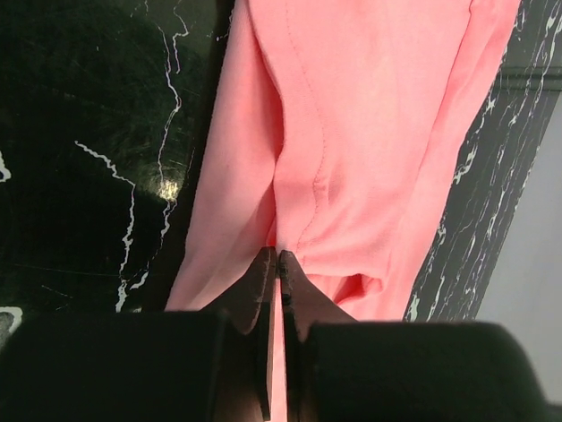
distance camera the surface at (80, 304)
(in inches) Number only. 4.3
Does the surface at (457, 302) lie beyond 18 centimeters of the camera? Yes
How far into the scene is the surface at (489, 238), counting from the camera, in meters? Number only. 0.433
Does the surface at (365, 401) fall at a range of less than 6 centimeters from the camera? Yes
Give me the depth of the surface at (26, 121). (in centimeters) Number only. 8.8
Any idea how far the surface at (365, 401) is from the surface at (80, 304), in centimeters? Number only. 10.4
